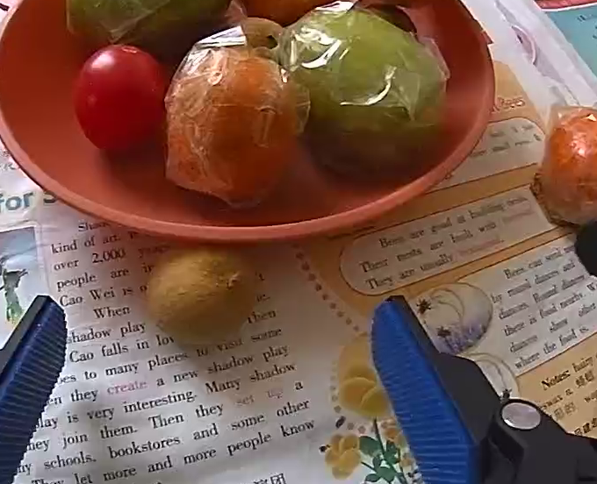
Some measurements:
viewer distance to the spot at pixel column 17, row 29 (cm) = 14.0
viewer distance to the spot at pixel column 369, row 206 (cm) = 13.1
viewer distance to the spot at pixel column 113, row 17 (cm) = 14.0
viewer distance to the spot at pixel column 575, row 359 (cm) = 15.2
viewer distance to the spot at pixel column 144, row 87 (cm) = 13.6
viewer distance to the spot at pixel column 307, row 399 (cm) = 13.4
